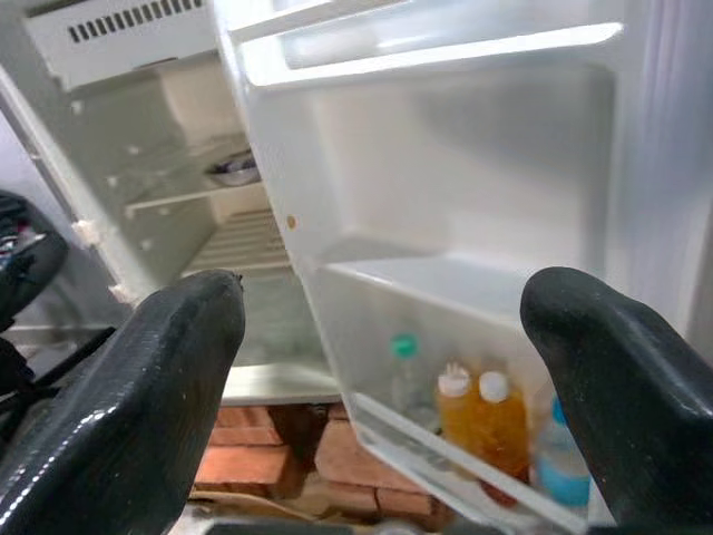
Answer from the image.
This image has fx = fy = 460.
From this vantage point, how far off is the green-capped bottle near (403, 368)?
0.59 meters
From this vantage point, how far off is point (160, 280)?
0.86 meters
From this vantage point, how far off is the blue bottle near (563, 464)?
0.45 meters
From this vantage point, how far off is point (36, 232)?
1.28 meters
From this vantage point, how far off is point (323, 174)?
0.50 meters
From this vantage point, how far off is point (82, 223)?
0.72 meters
